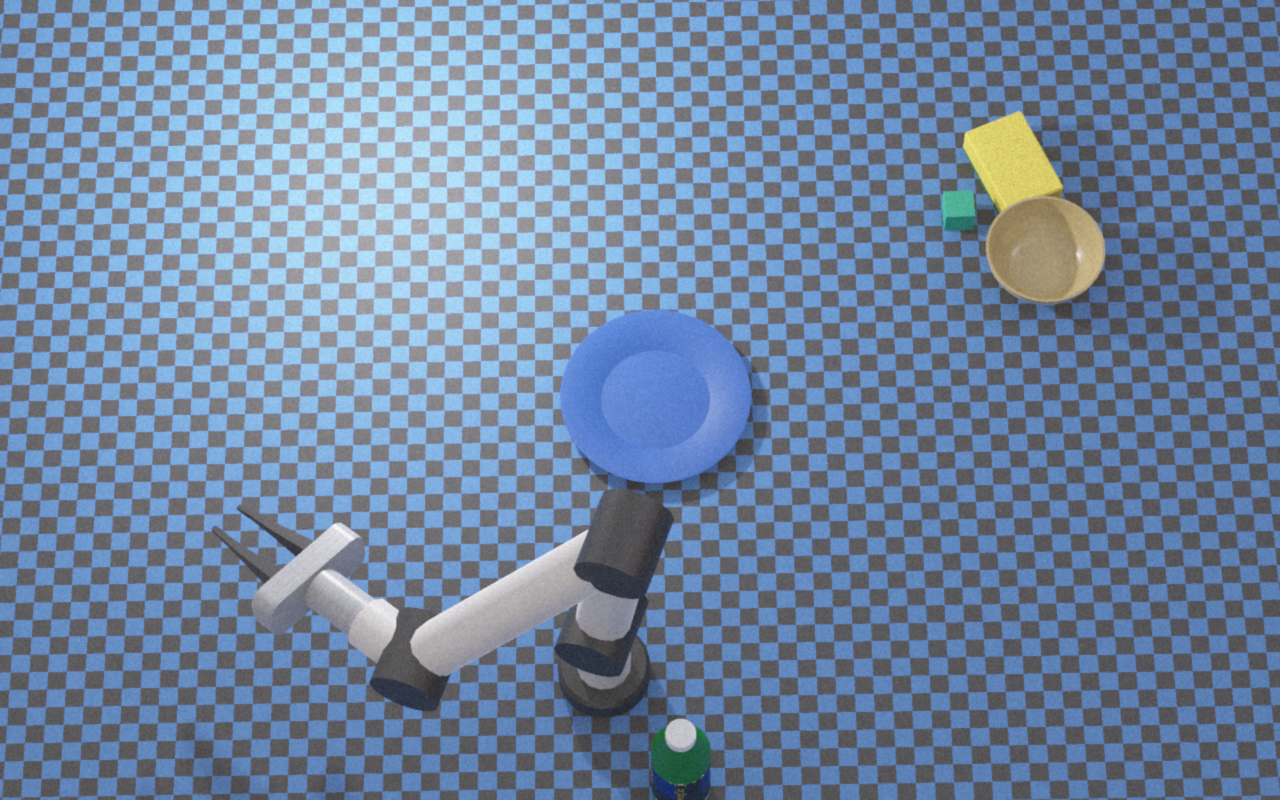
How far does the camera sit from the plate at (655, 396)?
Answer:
3.81 m
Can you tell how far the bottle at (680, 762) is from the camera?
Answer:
3.49 m
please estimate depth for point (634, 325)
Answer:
3.84 m
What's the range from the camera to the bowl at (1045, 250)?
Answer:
3.88 m
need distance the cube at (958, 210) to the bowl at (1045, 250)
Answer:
0.11 m
